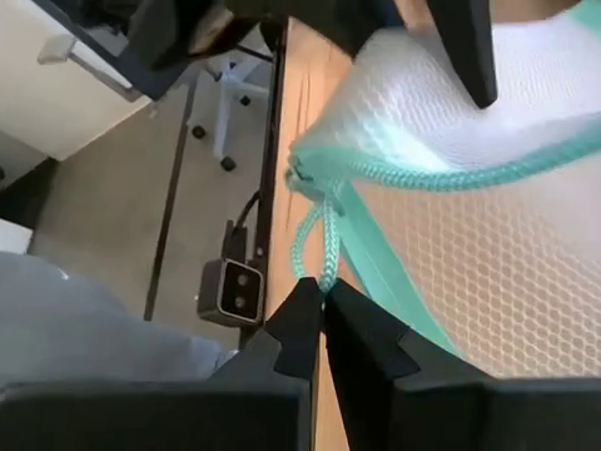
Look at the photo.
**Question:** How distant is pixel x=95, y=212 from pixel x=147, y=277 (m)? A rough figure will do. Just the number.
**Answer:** 0.9

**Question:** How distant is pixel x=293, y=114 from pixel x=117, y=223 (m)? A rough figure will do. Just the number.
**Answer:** 2.1

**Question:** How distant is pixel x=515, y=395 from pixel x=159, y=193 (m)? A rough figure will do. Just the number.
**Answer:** 2.2

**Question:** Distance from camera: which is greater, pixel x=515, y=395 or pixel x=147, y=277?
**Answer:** pixel x=147, y=277

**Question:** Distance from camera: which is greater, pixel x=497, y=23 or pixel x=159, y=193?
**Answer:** pixel x=159, y=193

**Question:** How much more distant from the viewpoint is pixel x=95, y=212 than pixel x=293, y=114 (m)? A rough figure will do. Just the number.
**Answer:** 2.1

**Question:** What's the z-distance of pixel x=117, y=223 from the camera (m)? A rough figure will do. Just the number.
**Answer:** 2.3

